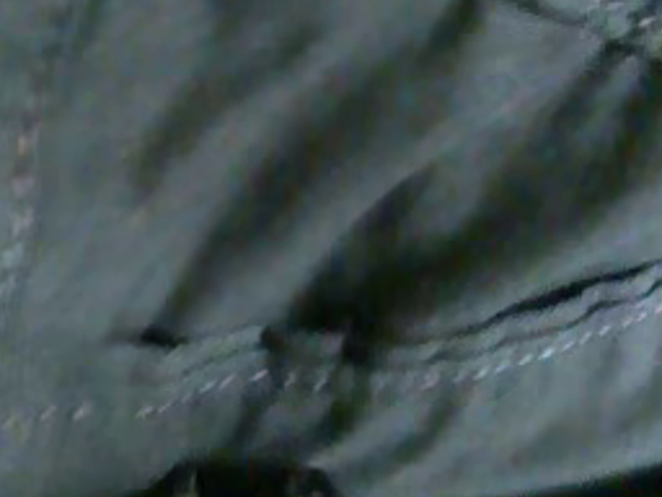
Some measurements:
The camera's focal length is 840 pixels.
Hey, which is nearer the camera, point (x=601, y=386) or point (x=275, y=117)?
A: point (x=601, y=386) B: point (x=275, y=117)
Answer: B
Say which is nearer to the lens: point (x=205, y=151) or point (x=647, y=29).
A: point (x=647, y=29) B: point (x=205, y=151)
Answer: B
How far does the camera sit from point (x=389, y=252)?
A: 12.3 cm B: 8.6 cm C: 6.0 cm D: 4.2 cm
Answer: A
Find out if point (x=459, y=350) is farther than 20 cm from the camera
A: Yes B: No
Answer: B
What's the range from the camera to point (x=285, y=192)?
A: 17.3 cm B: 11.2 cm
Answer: B
